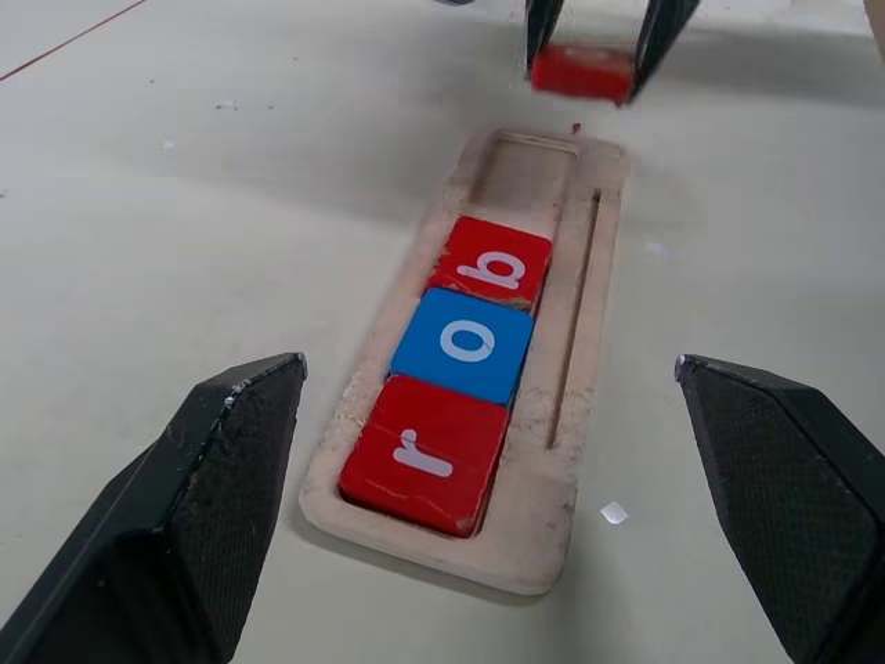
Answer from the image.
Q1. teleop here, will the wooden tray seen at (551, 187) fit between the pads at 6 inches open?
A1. yep

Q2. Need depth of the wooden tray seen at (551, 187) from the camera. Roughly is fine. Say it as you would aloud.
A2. eight inches

